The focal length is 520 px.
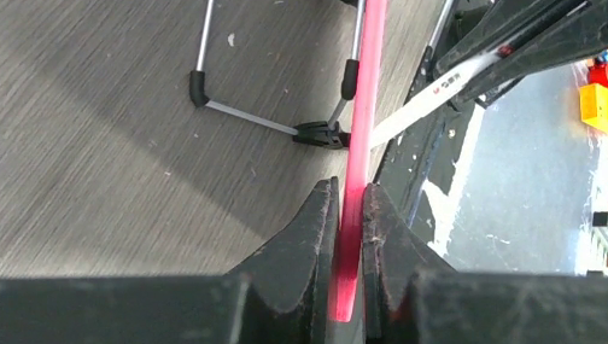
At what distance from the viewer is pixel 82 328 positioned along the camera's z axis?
0.035 meters

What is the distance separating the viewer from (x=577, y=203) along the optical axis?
2.746 feet

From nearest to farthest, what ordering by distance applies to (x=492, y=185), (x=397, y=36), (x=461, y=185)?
(x=397, y=36) → (x=461, y=185) → (x=492, y=185)

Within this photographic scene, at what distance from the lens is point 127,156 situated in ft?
1.135

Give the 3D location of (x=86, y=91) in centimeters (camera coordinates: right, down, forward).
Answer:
(-13.3, -5.0, 33.1)

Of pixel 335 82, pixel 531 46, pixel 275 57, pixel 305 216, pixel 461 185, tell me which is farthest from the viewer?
pixel 461 185

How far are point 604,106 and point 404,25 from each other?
0.544 m

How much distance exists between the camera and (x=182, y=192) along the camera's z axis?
36.9cm

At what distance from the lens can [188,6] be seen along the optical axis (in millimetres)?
382

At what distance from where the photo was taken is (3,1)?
0.998ft

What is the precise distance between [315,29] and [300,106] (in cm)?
7.7

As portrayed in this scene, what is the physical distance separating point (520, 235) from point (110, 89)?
0.560 metres

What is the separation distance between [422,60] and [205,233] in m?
0.330

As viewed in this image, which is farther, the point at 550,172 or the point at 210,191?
the point at 550,172

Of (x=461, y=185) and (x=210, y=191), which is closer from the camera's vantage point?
(x=210, y=191)

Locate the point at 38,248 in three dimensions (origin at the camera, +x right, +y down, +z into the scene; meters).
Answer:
(-0.147, 0.042, 0.309)

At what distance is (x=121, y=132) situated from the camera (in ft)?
1.127

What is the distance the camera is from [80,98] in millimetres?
329

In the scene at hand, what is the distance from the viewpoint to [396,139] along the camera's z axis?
531 millimetres

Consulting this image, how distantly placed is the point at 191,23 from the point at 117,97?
81 millimetres

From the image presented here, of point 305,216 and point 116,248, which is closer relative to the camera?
point 305,216

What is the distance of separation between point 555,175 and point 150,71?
2.175 feet

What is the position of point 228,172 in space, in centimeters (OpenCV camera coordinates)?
(-5.5, -0.1, 39.5)
